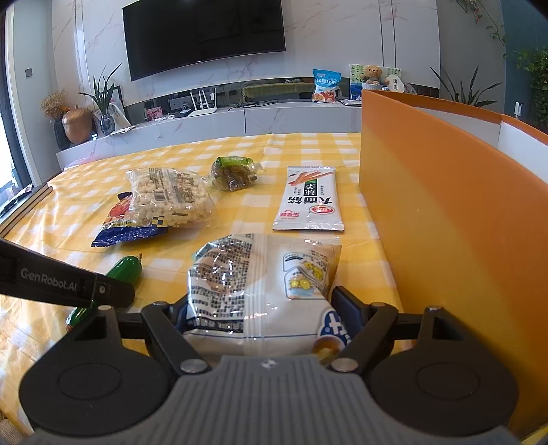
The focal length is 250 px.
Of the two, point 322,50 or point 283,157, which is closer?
point 283,157

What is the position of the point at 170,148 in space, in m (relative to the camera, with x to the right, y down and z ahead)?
(-0.221, -0.182, 0.517)

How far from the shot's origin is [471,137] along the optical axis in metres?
0.069

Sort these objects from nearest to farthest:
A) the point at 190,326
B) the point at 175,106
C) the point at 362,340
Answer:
the point at 362,340 < the point at 190,326 < the point at 175,106

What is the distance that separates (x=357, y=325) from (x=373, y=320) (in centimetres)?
1.4

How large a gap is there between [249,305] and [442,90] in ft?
6.898

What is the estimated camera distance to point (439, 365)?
0.161ft

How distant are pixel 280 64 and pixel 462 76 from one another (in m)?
1.411

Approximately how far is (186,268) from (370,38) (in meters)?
1.875

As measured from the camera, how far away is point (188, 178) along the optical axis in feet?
0.864

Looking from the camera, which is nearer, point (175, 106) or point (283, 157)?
point (283, 157)

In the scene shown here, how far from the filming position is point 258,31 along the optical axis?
4.222 ft

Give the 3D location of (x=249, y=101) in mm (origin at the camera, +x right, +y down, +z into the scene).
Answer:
(-154, -919, 1667)

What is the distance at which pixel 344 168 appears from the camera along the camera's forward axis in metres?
0.337

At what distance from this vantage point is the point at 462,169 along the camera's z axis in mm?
78

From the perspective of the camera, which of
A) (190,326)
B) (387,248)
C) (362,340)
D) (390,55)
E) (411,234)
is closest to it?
(362,340)

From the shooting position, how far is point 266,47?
1.356 m

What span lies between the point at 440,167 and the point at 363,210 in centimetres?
15.1

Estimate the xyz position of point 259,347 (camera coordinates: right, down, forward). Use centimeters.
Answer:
(-0.4, 4.2, 8.5)

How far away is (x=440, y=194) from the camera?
0.099 m

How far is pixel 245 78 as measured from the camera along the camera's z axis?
5.160 ft

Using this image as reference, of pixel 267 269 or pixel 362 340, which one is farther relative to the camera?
pixel 267 269

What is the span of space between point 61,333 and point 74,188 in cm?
39.9
